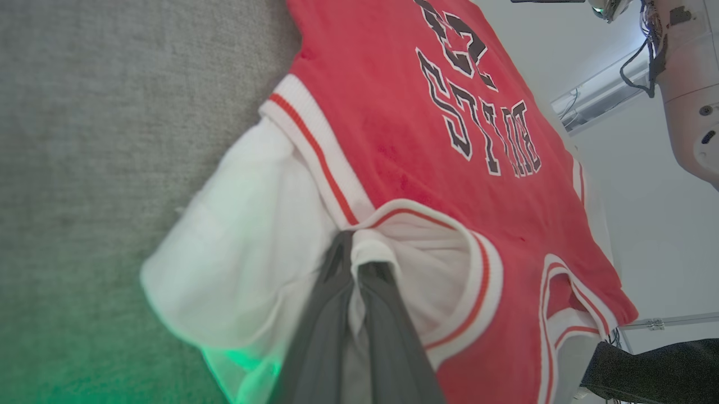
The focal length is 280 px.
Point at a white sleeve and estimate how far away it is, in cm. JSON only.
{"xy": [228, 275], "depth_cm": 6.7}
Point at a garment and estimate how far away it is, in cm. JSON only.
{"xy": [403, 150], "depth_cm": 11.4}
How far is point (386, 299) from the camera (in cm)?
6.6
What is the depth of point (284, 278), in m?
0.075
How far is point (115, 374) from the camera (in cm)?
5.4
